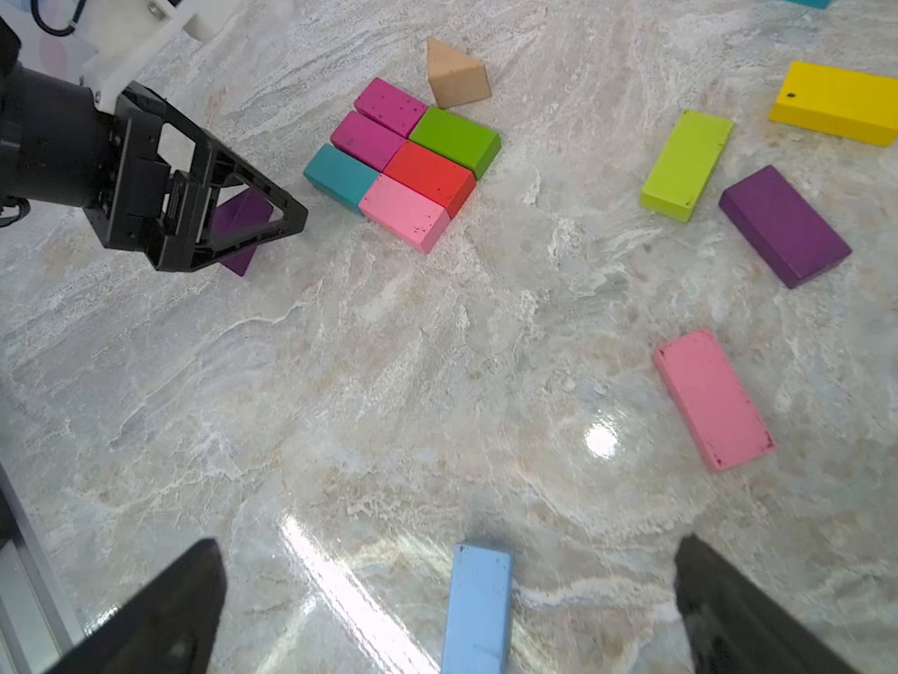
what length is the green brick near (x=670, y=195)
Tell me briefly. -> 6.4 centimetres, roughly.
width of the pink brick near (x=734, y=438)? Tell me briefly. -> That'd be about 3.1 centimetres.
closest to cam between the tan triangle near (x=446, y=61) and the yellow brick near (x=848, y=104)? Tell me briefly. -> The yellow brick is in front.
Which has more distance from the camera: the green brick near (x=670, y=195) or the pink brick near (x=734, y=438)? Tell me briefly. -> It would be the green brick.
